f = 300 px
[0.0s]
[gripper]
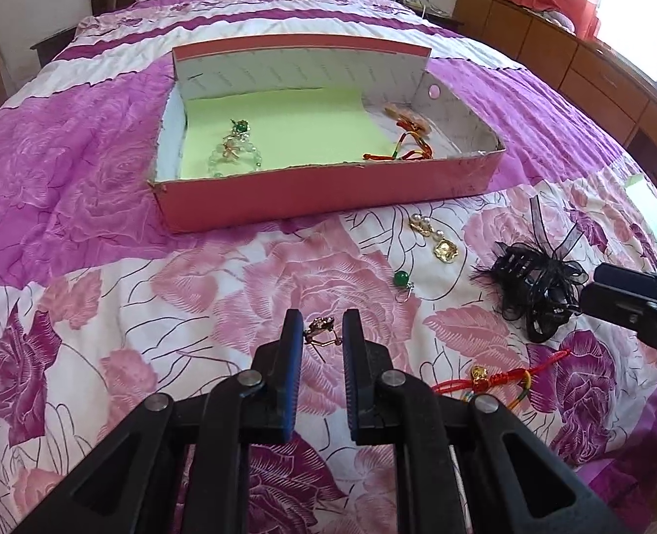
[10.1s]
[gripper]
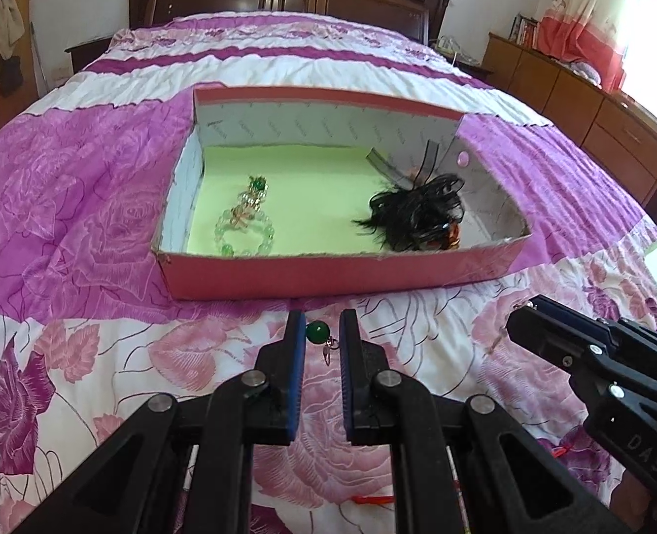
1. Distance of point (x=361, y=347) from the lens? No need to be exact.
About 96 mm.
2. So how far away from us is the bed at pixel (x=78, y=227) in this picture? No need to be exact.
About 197 mm.
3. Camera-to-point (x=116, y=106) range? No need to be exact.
About 359 mm.
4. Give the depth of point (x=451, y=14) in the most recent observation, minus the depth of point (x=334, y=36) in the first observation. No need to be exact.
1196 mm.
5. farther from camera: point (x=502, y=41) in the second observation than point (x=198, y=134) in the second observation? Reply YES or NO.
YES.
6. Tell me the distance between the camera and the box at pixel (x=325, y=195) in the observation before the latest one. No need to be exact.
About 193 mm.
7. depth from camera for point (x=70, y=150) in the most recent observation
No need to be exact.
About 261 mm.
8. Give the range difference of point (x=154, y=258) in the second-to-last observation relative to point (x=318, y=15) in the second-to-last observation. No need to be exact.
About -482 mm.
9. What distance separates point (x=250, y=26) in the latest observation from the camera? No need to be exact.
About 971 mm.
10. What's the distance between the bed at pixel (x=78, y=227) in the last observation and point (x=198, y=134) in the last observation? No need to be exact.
About 143 mm.
